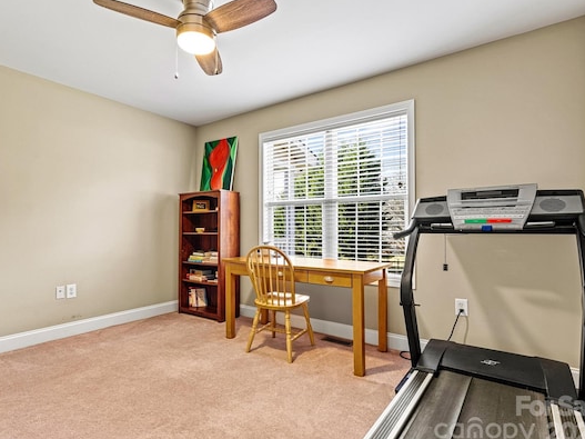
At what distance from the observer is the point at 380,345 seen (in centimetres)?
281

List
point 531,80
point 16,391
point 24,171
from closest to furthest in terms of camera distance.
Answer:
point 16,391, point 531,80, point 24,171

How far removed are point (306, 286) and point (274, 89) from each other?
6.65 ft

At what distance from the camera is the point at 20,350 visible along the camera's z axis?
2.70 metres

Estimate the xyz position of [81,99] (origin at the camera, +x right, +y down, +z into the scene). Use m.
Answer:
(-2.14, -1.22, 3.28)

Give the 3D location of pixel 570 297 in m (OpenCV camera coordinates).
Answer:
(1.82, 0.51, 2.28)

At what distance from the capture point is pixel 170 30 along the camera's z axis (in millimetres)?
2328

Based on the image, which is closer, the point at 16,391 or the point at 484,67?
the point at 16,391

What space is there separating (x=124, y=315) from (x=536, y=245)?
12.5 feet

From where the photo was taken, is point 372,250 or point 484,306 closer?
point 484,306

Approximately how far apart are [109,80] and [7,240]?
169 centimetres

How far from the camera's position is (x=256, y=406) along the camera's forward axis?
1918 mm

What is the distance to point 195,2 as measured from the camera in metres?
1.92

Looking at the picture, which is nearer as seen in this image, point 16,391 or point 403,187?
point 16,391

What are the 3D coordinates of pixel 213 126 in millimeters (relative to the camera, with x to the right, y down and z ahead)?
(-1040, -1218, 4315)

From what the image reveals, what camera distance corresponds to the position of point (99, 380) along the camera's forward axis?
7.15ft

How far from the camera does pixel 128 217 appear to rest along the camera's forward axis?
12.1 feet

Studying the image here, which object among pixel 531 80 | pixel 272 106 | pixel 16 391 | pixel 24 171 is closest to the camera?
pixel 16 391

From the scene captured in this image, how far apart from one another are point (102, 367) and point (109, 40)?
7.96 feet

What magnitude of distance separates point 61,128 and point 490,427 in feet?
12.9

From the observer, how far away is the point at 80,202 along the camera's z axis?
10.7ft

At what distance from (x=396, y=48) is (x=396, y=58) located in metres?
0.16

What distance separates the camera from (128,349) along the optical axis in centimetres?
277
